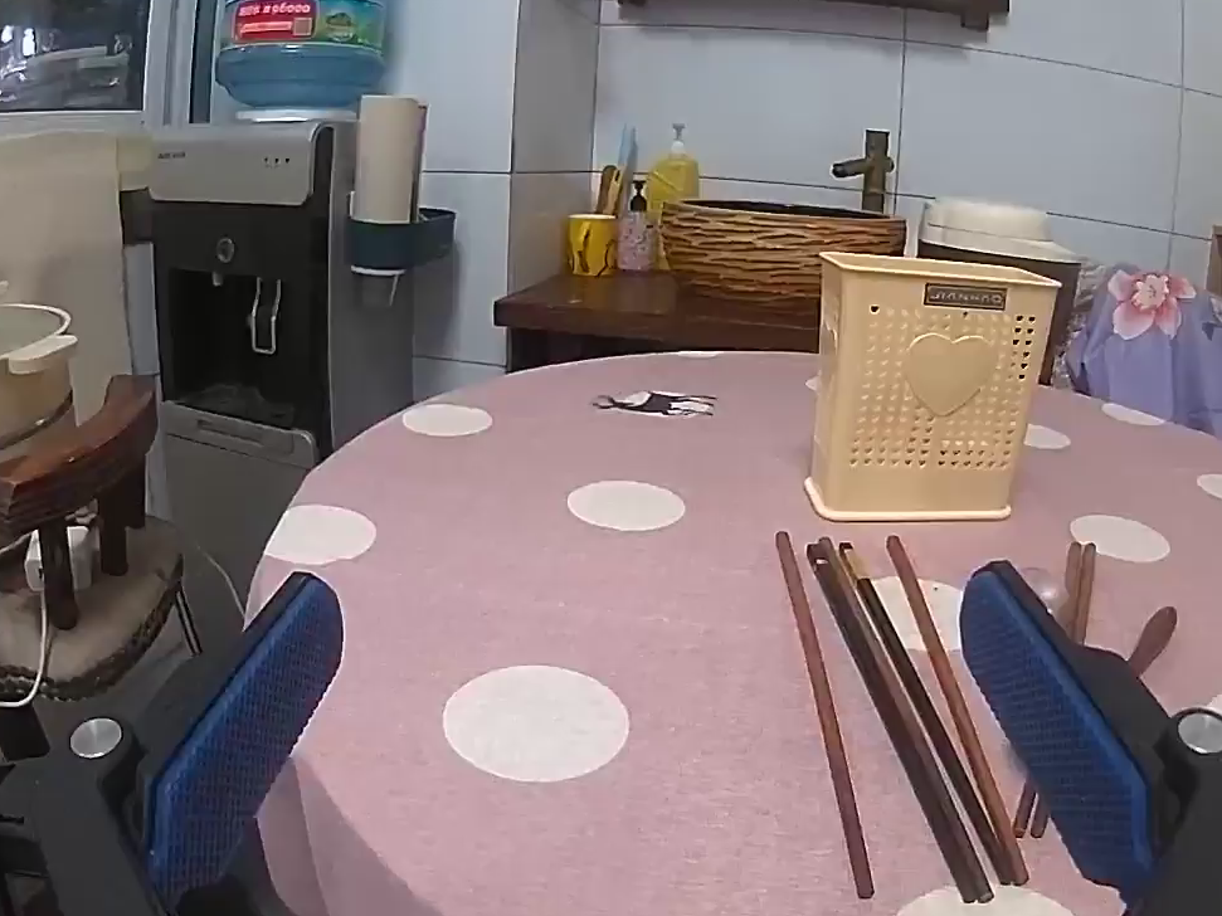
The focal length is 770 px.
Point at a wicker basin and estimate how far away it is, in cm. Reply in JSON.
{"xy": [735, 251], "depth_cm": 106.9}
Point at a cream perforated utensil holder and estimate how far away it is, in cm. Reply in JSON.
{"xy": [931, 352], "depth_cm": 42.8}
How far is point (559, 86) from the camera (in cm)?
127.1
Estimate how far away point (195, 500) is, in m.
1.043
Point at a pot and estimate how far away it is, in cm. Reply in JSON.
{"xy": [8, 357], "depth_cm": 43.3}
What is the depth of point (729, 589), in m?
0.376
